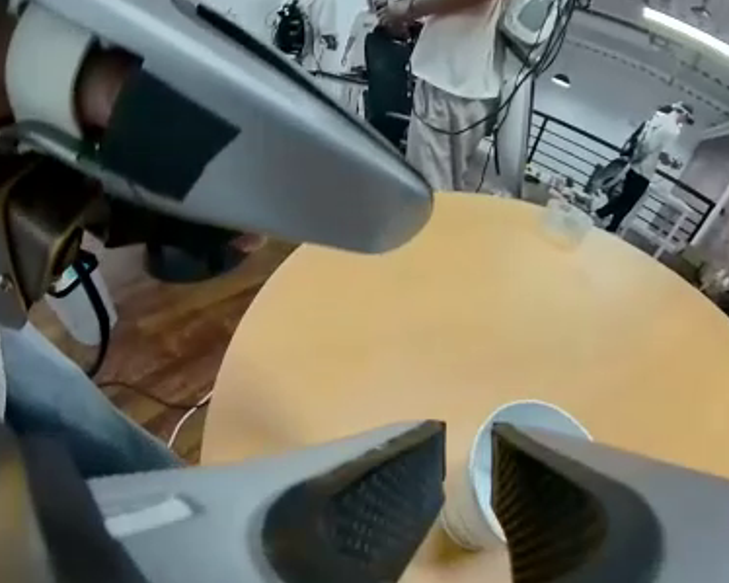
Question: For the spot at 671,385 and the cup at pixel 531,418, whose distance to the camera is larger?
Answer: the spot at 671,385

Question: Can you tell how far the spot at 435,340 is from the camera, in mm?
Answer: 290 millimetres

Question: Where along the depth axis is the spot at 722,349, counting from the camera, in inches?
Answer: 11.6 inches

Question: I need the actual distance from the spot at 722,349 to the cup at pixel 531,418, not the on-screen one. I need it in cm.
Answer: 60.2 centimetres

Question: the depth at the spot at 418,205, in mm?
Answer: 79 millimetres

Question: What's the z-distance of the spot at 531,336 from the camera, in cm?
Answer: 30.1 centimetres

